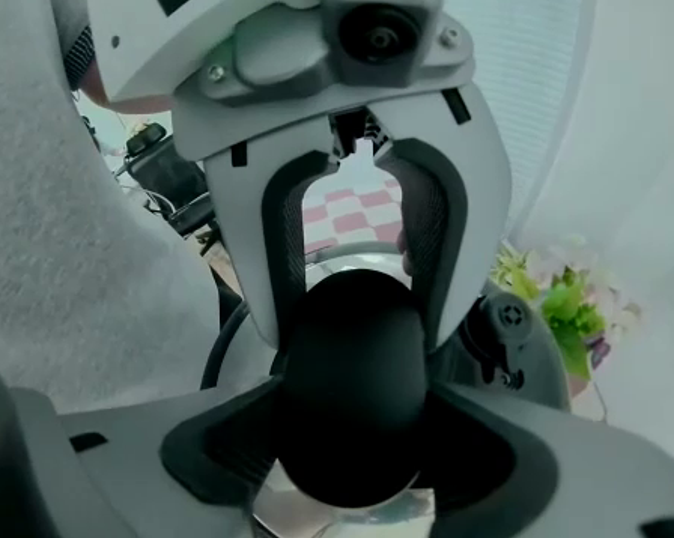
From where the picture was taken, pixel [319, 200] is about 62.7 cm away.
The camera depth at pixel [256, 290] is 10.9 cm.
Depth comparison of pixel [546, 143] and pixel [441, 84]: the farther is pixel [546, 143].
The range from the camera to pixel [438, 65] is 6.3 cm.
The camera sees pixel [343, 371] at a depth of 8.2 cm.
